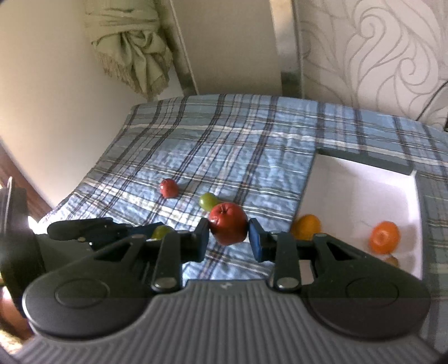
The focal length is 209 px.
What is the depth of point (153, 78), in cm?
56.3
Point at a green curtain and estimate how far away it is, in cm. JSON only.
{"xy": [134, 42], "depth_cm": 47.3}
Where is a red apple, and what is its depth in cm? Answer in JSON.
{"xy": [228, 228], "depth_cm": 13.3}
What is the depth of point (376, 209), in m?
0.23
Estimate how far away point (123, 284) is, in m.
0.05
